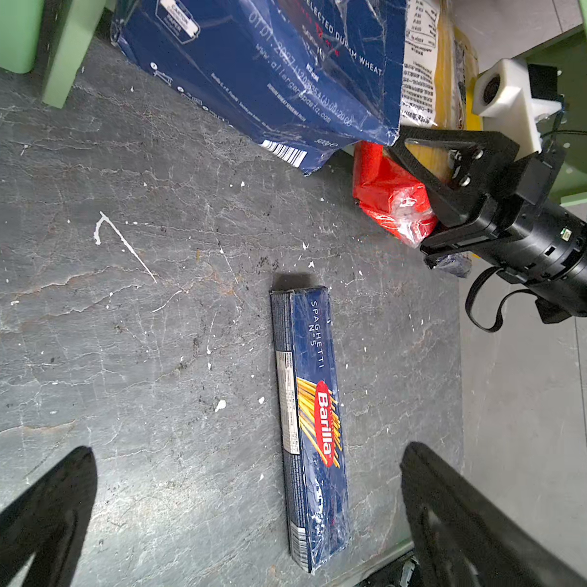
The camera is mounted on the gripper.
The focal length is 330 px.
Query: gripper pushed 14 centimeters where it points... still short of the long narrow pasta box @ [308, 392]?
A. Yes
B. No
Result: A.
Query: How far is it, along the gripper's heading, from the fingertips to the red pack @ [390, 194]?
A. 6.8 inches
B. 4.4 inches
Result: A.
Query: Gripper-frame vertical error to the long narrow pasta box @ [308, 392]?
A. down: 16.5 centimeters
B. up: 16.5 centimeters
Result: A.
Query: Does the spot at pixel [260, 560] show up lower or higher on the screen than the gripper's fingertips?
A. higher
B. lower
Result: B.
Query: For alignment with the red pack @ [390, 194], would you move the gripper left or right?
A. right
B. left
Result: A.
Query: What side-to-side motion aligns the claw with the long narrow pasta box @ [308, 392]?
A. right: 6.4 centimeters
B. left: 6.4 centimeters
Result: A.
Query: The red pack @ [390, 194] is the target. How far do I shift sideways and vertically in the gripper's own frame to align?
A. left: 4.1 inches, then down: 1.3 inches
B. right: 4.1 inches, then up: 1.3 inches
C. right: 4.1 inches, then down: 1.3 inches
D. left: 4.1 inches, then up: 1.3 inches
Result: B.
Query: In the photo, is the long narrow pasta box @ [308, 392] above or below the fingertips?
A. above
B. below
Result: A.
